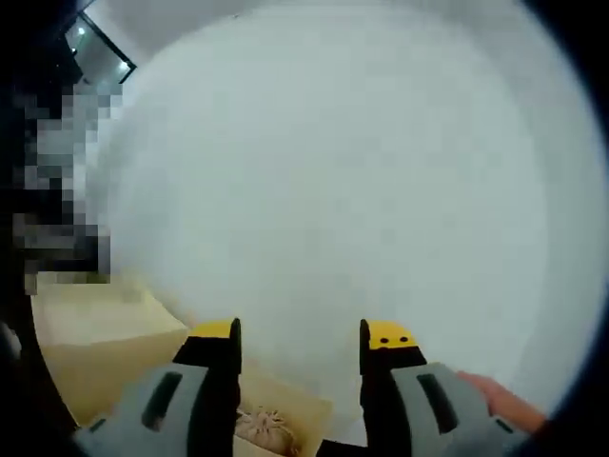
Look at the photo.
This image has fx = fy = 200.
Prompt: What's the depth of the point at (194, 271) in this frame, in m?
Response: 0.305

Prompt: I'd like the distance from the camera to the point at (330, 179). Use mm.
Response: 281

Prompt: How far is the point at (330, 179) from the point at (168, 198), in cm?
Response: 33.3

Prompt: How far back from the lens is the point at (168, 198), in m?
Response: 0.354

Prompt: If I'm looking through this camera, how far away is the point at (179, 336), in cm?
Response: 21.2

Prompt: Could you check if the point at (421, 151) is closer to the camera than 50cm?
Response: Yes.

